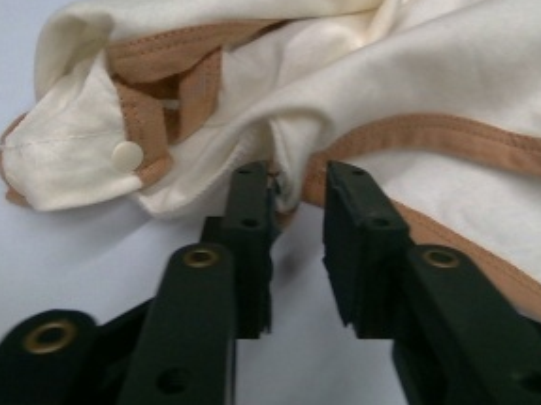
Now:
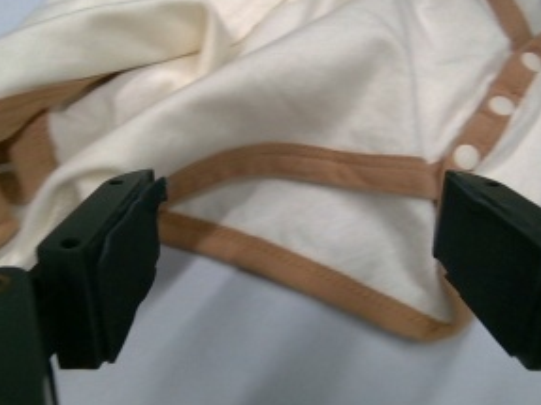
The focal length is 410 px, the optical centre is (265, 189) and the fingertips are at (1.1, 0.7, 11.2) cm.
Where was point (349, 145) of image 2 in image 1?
[529, 129]
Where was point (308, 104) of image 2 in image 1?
[499, 77]
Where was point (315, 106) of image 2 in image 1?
[505, 80]
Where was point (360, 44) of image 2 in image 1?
out of view
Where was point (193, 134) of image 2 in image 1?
[387, 90]
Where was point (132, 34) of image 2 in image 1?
out of view
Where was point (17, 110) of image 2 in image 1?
[205, 41]
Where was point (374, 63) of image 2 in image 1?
out of view
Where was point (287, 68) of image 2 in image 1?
[492, 33]
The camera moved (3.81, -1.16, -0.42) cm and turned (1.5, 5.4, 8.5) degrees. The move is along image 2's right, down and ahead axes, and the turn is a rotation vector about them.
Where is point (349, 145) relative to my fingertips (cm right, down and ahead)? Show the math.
Match in image 1: (529, 129)
Lens distortion: small
With the camera's turn undone = (529, 129) rotated by (-1.5, -5.4, -8.5) degrees = (466, 109)
Disparity in x = 466 - 349 = 117 px
Pixels from centre = 466 - 265 = 201 px
Depth = (focal length * move right - pixels from centre * move ahead) / disparity = (410 * 3.81 - 201 * (-0.42)) / 117 = (1562.1 - (-84.42)) / 117 = 1646.52 / 117 = 14.1 cm
Right of the camera = (x - centre x) * depth / focal length = (349 - 265) * 14.1 / 410 = 2.9 cm
Down from the camera = (y - centre y) * depth / focal length = (145 - 189) * 14.1 / 410 = -1.5 cm
Offset = (right, down, depth) - fingertips = (2.9, -1.5, 14.1) - (1.1, 0.7, 11.2) = (1.8, -2.2, 2.9) cm
Would closing now pinch that exact spot? no
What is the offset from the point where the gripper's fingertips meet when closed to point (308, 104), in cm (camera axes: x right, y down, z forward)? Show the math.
Match in image 1: (499, 77)
Lens distortion: small
With the camera's turn undone = (499, 77) rotated by (-1.5, -5.4, -8.5) degrees = (432, 64)
Disparity in x = 432 - 308 = 124 px
Pixels from centre = 432 - 265 = 167 px
Depth = (focal length * move right - pixels from centre * move ahead) / disparity = (410 * 3.81 - 167 * (-0.42)) / 124 = (1562.1 - (-70.14)) / 124 = 1632.24 / 124 = 13.2 cm
Right of the camera = (x - centre x) * depth / focal length = (308 - 265) * 13.2 / 410 = 1.4 cm
Down from the camera = (y - centre y) * depth / focal length = (104 - 189) * 13.2 / 410 = -2.7 cm
Offset = (right, down, depth) - fingertips = (1.4, -2.7, 13.2) - (1.1, 0.7, 11.2) = (0.3, -3.4, 2.0) cm
Would closing now pinch that exact spot? no
